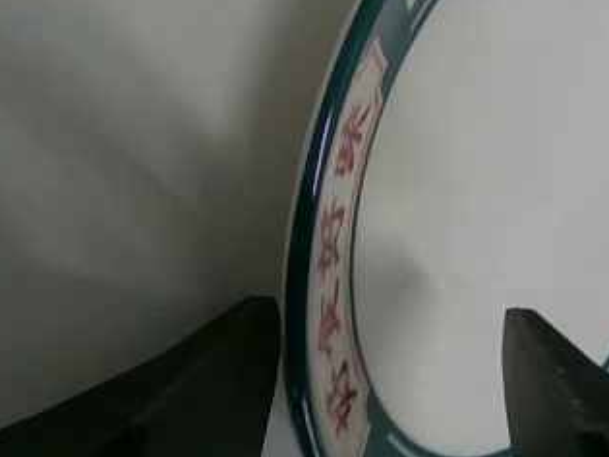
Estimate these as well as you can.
checking depth order, the point at (497, 349) or the point at (300, 126) nearer the camera?
=> point at (300, 126)
How far is it from the point at (300, 126) over to the point at (466, 200) in mm? No need to be exact. Just the number.
=> 56
What's the camera depth reading for the point at (466, 200) in mm? No need to be exact. Just the number.
=> 184
I wonder if the point at (238, 229) is further away from the camera than the point at (432, 171). (Y/N)
=> N
distance camera the point at (333, 161)
Use mm. No need to be exact. Just the number.
=> 128
how far away is the point at (279, 157) from the camera in this shot
Use mm. No need to be exact. Just the number.
=> 146
